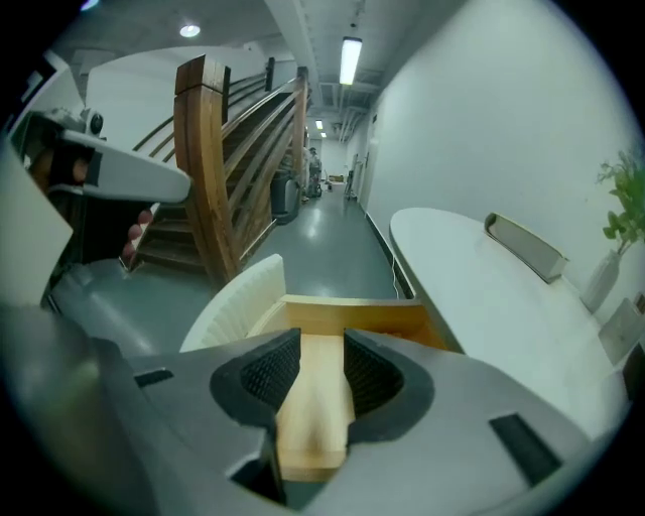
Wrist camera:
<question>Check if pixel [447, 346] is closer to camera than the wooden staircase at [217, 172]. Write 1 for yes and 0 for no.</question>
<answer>1</answer>
